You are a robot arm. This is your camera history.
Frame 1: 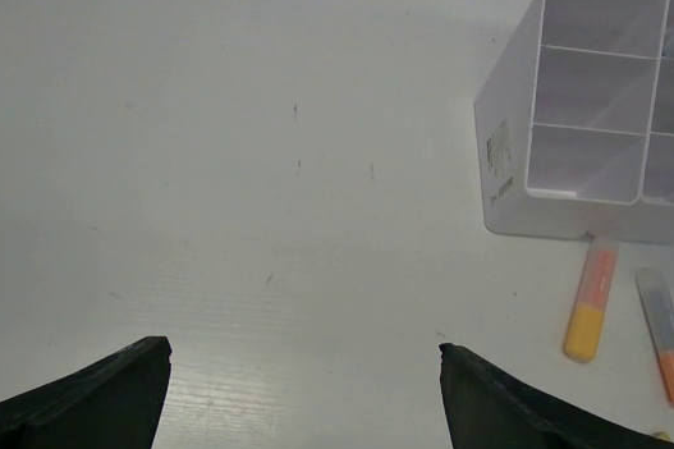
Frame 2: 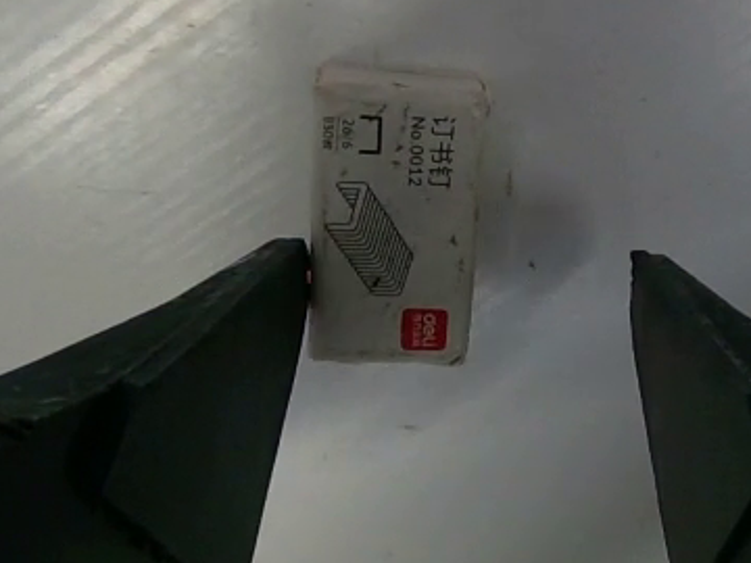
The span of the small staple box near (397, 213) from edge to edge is three centimetres.
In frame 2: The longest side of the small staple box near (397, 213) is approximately five centimetres.
